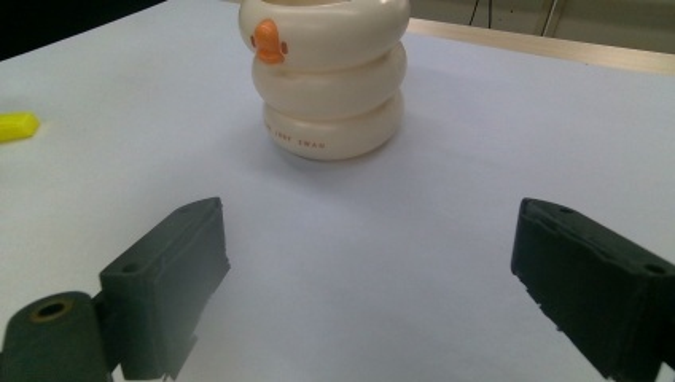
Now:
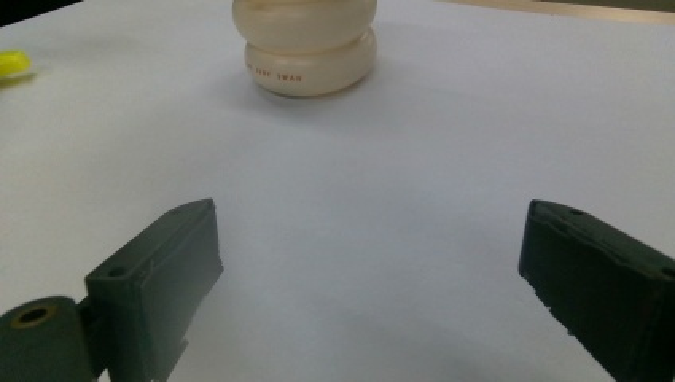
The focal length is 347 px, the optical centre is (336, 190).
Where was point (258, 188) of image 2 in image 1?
[278, 277]
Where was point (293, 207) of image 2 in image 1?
[316, 305]
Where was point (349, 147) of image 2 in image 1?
[375, 227]
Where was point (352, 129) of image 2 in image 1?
[378, 204]
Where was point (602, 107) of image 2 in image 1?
[653, 185]
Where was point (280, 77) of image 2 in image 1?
[302, 142]
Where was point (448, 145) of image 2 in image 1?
[483, 230]
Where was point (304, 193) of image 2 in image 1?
[328, 286]
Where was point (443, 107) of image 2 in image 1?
[475, 178]
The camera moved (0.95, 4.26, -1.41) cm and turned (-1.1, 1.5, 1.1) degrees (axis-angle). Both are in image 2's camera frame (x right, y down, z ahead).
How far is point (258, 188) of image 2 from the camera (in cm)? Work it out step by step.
Same point in image 1: (278, 277)
Lens distortion: small
Without the rotation = (278, 277) rotated by (1.1, -1.5, -1.1) degrees = (271, 272)
Disparity in y = 272 − 188 = 84 px
Pixels from centre = 272 − 190 = 82 px
Depth = (focal length × move down − pixels from centre × move ahead) ÷ disparity = (347 × 4.26 − 82 × (-1.41)) ÷ 84 = (1478.22 − (-115.62)) ÷ 84 = 1593.84 ÷ 84 = 19.0 cm
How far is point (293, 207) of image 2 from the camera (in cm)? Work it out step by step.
Same point in image 1: (316, 305)
Lens distortion: small
Without the rotation = (316, 305) rotated by (1.1, -1.5, -1.1) degrees = (309, 298)
Disparity in y = 298 − 207 = 91 px
Pixels from centre = 298 − 190 = 108 px
Depth = (focal length × move down − pixels from centre × move ahead) ÷ disparity = (347 × 4.26 − 108 × (-1.41)) ÷ 91 = (1478.22 − (-152.28)) ÷ 91 = 1630.5 ÷ 91 = 17.9 cm
